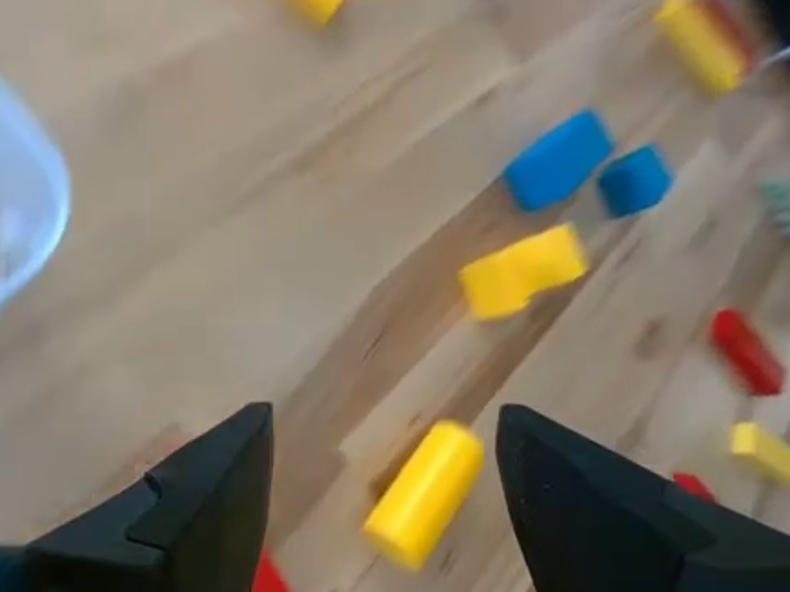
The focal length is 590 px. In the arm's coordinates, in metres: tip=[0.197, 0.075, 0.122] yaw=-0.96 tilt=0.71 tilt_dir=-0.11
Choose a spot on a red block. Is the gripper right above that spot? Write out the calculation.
Red block: pixel (761, 372)
Spot straight below the gripper: (189, 434)
Error right in the image: about 0.424 m
Error up in the image: about 0.042 m
Image right, in the arm's axes = (cos(yaw), sin(yaw)) = (cos(-0.96), sin(-0.96)) = (0.574, -0.819)
Image up, in the arm's axes = (-sin(yaw), cos(yaw)) = (0.819, 0.574)
Move = error right * image right + error up * image up = 0.424 * (0.574, -0.819) + 0.042 * (0.819, 0.574) = (0.278, -0.323) m
Target = tip + move = (0.197, 0.075) + (0.278, -0.323) = (0.475, -0.248) m
Distance to move = sqrt(0.278^2 + (-0.323)^2) = 0.426 m
Lined up (within 0.02 m)? 0.426 >= 0.02, so no
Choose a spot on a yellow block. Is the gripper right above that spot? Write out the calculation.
Yellow block: pixel (405, 525)
Spot straight below the gripper: (189, 434)
Error right in the image: about 0.086 m
Error up in the image: about -0.038 m
Image right, in the arm's axes = (cos(yaw), sin(yaw)) = (cos(-0.96), sin(-0.96)) = (0.574, -0.819)
Image up, in the arm's axes = (-sin(yaw), cos(yaw)) = (0.819, 0.574)
Move = error right * image right + error up * image up = 0.086 * (0.574, -0.819) + (-0.038) * (0.819, 0.574) = (0.018, -0.092) m
Target = tip + move = (0.197, 0.075) + (0.018, -0.092) = (0.215, -0.017) m
Distance to move = sqrt(0.018^2 + (-0.092)^2) = 0.094 m
Lined up (within 0.02 m)? 0.094 >= 0.02, so no
